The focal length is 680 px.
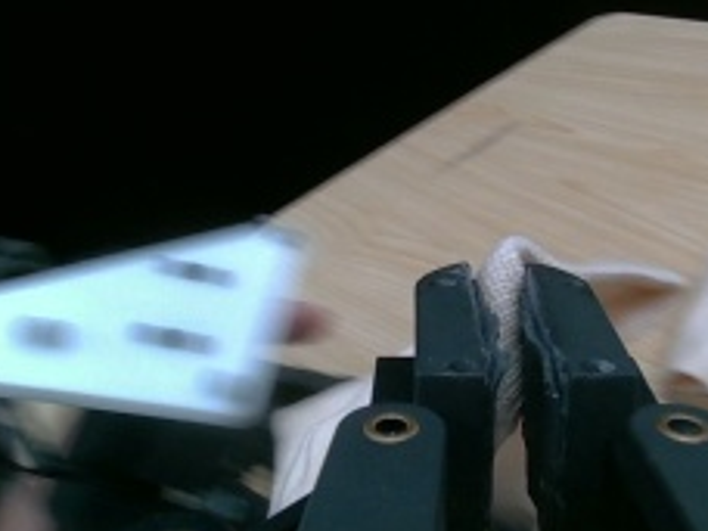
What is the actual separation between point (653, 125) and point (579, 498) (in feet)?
1.433

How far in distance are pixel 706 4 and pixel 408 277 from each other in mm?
1069

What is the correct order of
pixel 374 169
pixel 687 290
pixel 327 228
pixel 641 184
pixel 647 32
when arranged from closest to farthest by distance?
1. pixel 687 290
2. pixel 641 184
3. pixel 327 228
4. pixel 374 169
5. pixel 647 32

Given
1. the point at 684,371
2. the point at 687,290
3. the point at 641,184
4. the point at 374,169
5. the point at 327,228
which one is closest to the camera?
the point at 684,371

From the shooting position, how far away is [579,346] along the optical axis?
0.250 feet

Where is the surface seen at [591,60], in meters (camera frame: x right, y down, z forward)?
(0.205, -0.177, 0.565)

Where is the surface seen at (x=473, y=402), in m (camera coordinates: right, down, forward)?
(0.013, 0.015, 0.073)

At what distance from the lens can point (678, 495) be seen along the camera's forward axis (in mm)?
56

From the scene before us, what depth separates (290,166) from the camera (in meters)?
0.748

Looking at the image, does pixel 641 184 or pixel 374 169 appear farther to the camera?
pixel 374 169

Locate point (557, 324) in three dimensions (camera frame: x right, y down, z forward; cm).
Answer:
(2.5, 0.7, 8.2)

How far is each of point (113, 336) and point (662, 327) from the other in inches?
9.97

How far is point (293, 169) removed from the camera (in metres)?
0.750

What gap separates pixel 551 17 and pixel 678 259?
2.180ft

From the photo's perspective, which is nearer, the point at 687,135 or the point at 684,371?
the point at 684,371

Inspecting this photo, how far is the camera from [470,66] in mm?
832

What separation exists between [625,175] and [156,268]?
341 millimetres

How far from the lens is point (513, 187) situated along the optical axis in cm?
44.6

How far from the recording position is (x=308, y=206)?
0.521m

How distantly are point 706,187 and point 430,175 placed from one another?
19.4 centimetres

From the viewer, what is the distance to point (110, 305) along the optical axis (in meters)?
0.155

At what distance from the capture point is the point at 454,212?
0.447 metres

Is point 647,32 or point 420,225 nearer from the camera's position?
point 420,225
